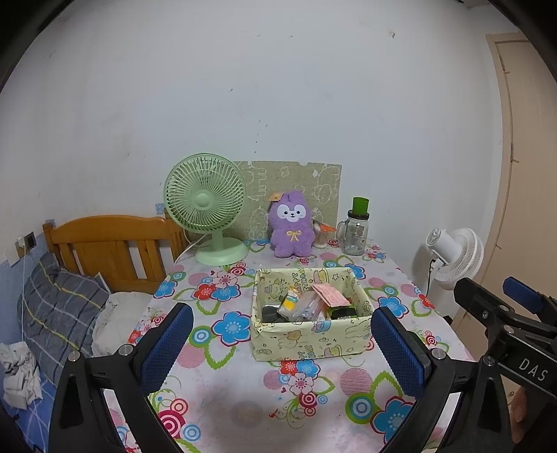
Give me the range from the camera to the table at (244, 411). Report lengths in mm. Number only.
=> 238
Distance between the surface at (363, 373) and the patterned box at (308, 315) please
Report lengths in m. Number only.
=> 0.145
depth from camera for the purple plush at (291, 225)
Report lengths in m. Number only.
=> 0.654
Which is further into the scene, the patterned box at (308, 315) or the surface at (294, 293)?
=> surface at (294, 293)
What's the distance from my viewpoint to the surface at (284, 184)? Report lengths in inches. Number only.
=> 28.2
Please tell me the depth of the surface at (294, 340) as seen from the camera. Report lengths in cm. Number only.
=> 29.7
